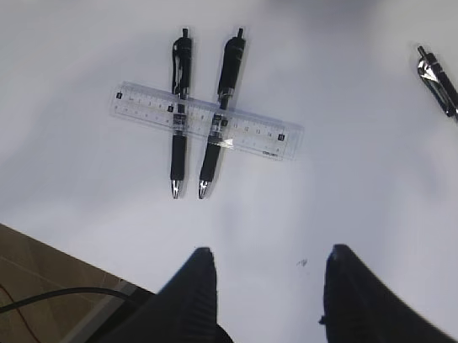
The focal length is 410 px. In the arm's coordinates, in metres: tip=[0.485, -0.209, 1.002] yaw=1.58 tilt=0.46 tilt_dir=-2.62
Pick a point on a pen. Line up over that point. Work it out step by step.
Pen: pixel (431, 71)
Going straight down, the gripper lands at: (325, 196)
Gap right in the image ≈ 0.078 m
Gap up in the image ≈ 0.095 m
Image right, in the arm's axes = (cos(yaw), sin(yaw)) = (cos(1.58), sin(1.58)) = (-0.009, 1.000)
Image up, in the arm's axes = (-sin(yaw), cos(yaw)) = (-1.000, -0.009)
Move = gap right * image right + gap up * image up = 0.078 * (-0.009, 1.000) + 0.095 * (-1.000, -0.009) = (-0.096, 0.077) m
Goal = tip + move = (0.485, -0.209) + (-0.096, 0.077) = (0.389, -0.132) m
Length of the move = sqrt((-0.096)^2 + 0.077^2) = 0.123 m
Already lined up (within 0.02 m)? 0.123 >= 0.02, so no
